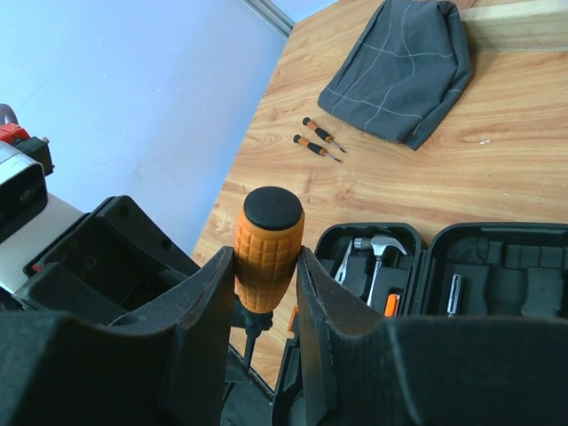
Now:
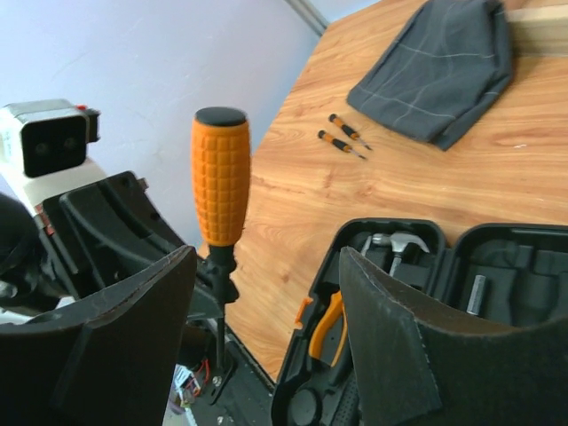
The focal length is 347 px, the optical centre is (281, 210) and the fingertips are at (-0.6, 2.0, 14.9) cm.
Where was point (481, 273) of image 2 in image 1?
[457, 272]
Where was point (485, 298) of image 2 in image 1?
[462, 296]
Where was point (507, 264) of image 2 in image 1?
[480, 260]
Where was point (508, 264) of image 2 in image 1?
[481, 260]
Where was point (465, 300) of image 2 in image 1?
[444, 299]
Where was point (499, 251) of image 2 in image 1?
[472, 248]
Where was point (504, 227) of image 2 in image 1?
[475, 226]
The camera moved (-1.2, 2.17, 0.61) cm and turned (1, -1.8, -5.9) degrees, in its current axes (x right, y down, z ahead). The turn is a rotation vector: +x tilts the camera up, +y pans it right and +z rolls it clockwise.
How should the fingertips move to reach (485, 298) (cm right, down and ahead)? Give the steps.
Match in image 1: (462, 296)
Lens distortion: small
With the camera's turn undone = (462, 296) rotated by (-1, 1.8, 5.9) degrees = (467, 323)
Parallax in y = 323 - 298 = 25 px
Pixels from centre = 323 - 210 = 113 px
Depth = (focal length * move down - pixels from centre * move ahead) / parallax = (347 * 2.17 - 113 * 0.61) / 25 = (752.99 - 68.93) / 25 = 684.06 / 25 = 27.4 cm
Right of the camera ~ 16.3 cm
Down from the camera ~ 7.0 cm
From the fingertips = (right, down, depth) - fingertips = (16.3, 7.0, 27.4) - (-0.6, 2.0, 14.9) = (16.9, 5.0, 12.5) cm
Is that point where the fingertips would close? no
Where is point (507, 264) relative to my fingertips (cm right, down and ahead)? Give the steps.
Match in image 1: (480, 260)
Lens distortion: small
With the camera's turn undone = (480, 260) rotated by (-1, 1.8, 5.9) degrees = (489, 288)
Parallax in y = 288 - 264 = 24 px
Pixels from centre = 288 - 210 = 78 px
Depth = (focal length * move down - pixels from centre * move ahead) / parallax = (347 * 2.17 - 78 * 0.61) / 24 = (752.99 - 47.58) / 24 = 705.41 / 24 = 29.4 cm
Right of the camera ~ 19.4 cm
Down from the camera ~ 4.6 cm
From the fingertips = (right, down, depth) - fingertips = (19.4, 4.6, 29.4) - (-0.6, 2.0, 14.9) = (20.0, 2.6, 14.5) cm
Is that point where the fingertips would close? no
